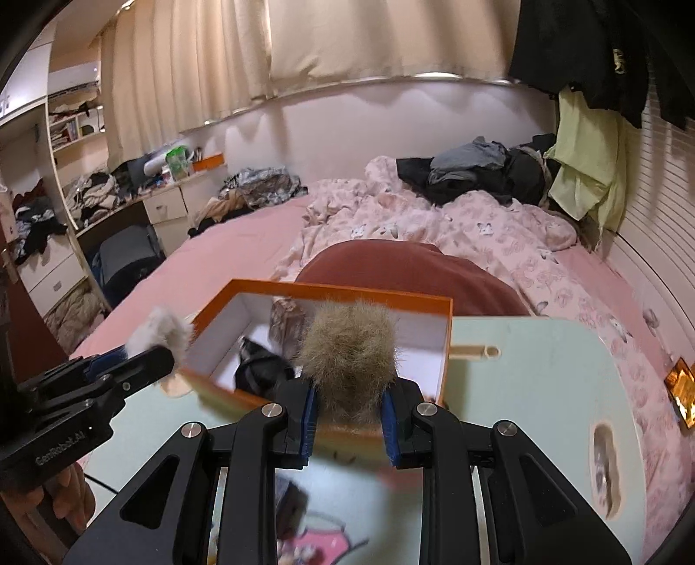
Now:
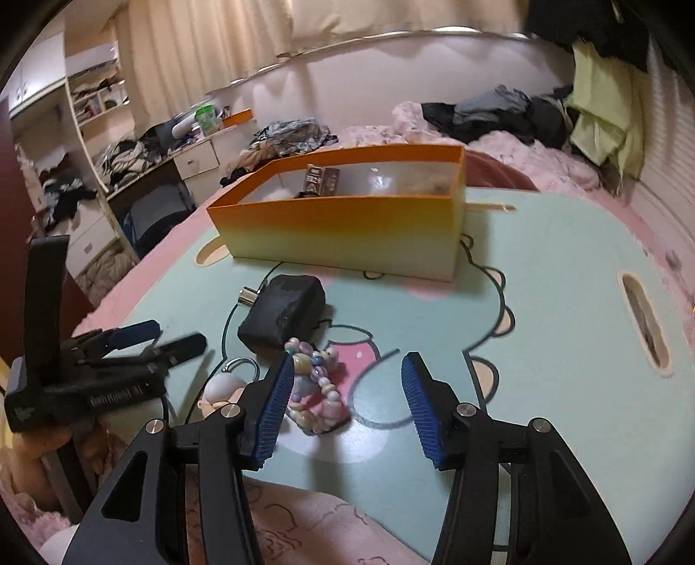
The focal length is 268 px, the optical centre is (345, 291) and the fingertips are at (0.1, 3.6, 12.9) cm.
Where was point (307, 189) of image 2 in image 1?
[271, 337]
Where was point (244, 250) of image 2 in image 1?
[210, 398]
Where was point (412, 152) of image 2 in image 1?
[393, 297]
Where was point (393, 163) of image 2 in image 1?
[369, 306]
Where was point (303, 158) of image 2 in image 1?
[269, 285]
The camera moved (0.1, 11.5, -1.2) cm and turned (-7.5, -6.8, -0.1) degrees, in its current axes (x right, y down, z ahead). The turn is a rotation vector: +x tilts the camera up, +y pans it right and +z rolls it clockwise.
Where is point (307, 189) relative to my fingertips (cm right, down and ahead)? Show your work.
In image 1: (271, 337)
Lens distortion: small
With the camera's turn undone = (271, 337) rotated by (7.5, 6.8, 0.1) degrees = (305, 301)
Parallax in y = 301 − 189 = 112 px
Pixels from centre = 301 − 291 = 10 px
Depth = (focal length × move down − pixels from centre × move ahead) / parallax = (268 × 11.5 − 10 × (-1.2)) / 112 = (3082 − (-12)) / 112 = 3094 / 112 = 27.6 cm
Right of the camera ≈ -4.1 cm
Down from the camera ≈ -11.1 cm
From the fingertips = (right, down, depth) − fingertips = (-4.1, -11.1, 27.6) − (0.1, 3.6, 12.9) = (-4.2, -14.7, 14.7) cm
Would closing now pinch that exact spot? no
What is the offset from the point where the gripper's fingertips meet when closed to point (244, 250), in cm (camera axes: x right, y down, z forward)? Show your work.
In image 1: (210, 398)
Lens distortion: too large to triangulate
Depth ≈ 25.8 cm
Right of the camera ≈ -10.3 cm
Down from the camera ≈ -4.2 cm
From the fingertips = (right, down, depth) − fingertips = (-10.3, -4.2, 25.8) − (0.1, 3.6, 12.9) = (-10.4, -7.8, 12.9) cm
Would closing now pinch that exact spot? no
